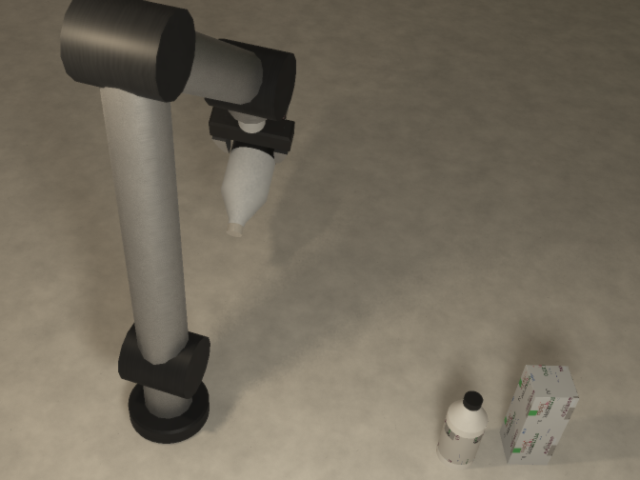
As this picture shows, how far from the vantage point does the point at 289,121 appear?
1.332 metres

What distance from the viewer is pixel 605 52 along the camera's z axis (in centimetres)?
252.5

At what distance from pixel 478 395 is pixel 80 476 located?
656 mm

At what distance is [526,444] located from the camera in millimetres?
1291

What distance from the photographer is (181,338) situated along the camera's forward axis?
119.3cm

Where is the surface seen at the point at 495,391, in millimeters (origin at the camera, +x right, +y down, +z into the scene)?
(326, 282, 1446)

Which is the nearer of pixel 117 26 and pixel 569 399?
pixel 117 26

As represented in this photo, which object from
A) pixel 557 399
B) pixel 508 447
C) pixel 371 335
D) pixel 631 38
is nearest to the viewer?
pixel 557 399

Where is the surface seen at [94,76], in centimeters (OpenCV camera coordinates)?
(-25.0, -18.1, 85.4)

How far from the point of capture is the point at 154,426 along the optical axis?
1290 millimetres

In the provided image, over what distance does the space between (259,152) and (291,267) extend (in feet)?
1.056

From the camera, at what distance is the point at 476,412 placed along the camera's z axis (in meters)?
1.241

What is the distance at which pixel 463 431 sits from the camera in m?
1.246

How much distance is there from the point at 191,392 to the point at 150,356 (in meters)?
0.104

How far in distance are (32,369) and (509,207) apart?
113.1cm

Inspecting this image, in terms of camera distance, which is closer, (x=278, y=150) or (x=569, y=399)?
(x=569, y=399)

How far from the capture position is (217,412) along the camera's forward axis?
4.467ft
